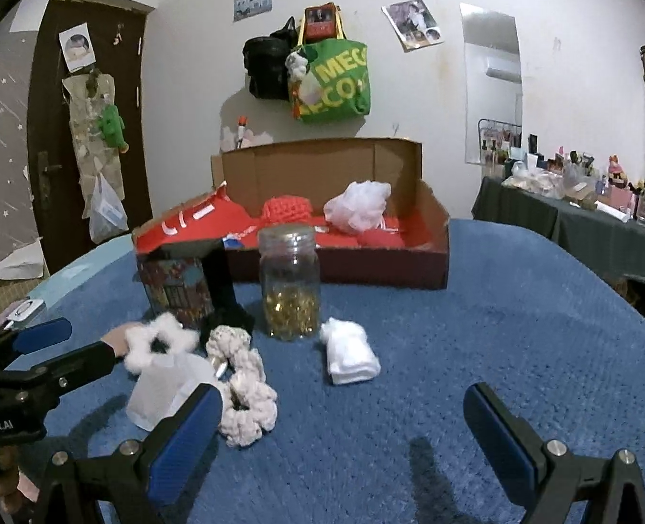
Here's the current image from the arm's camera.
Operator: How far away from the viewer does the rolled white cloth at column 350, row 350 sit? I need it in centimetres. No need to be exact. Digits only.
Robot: 17
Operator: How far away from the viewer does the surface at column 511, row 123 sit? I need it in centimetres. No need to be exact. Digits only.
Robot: 108
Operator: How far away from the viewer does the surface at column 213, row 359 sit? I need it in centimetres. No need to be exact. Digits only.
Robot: 17
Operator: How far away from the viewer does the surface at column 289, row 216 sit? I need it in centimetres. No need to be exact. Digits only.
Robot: 42
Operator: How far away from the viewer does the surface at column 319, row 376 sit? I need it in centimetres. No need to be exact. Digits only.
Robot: 17
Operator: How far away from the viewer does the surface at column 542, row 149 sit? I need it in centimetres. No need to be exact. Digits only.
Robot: 108
